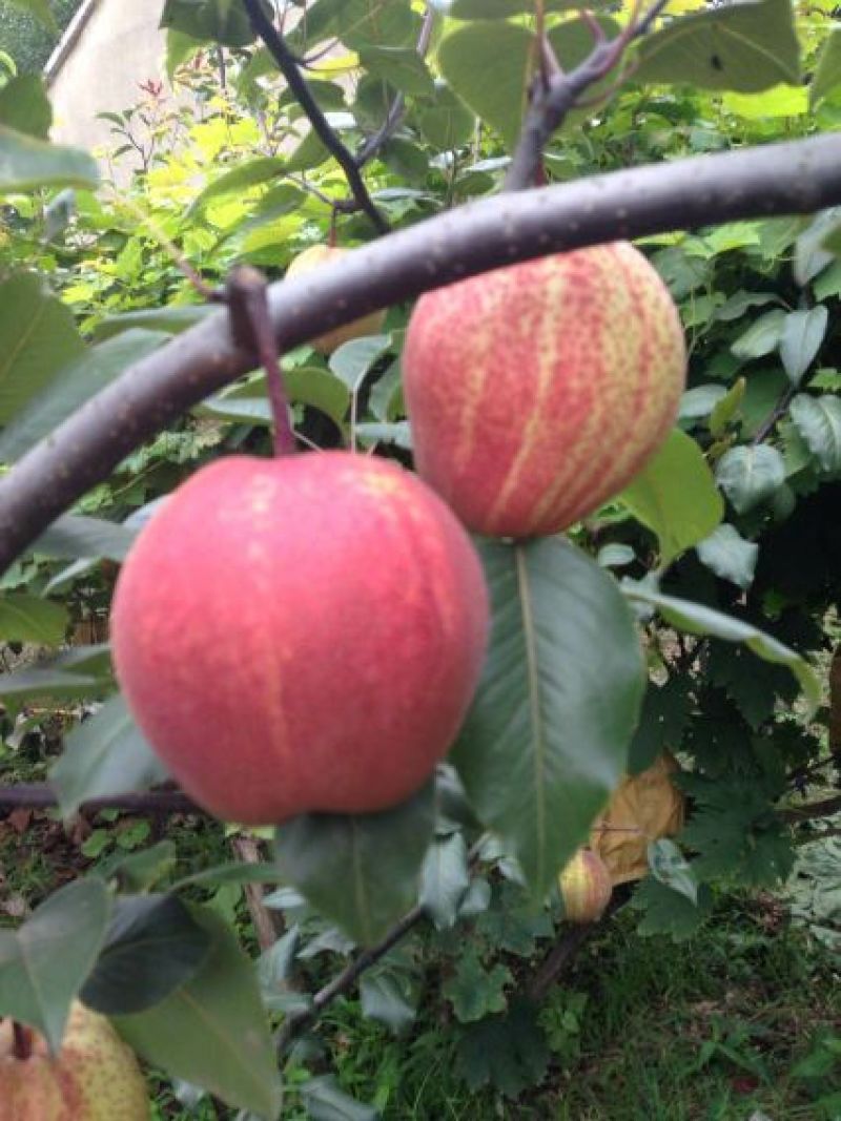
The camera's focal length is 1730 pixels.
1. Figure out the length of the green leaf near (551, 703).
3.4 inches.
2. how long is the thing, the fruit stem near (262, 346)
1.6 inches.
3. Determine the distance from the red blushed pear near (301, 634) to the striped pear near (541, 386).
4.1 inches.
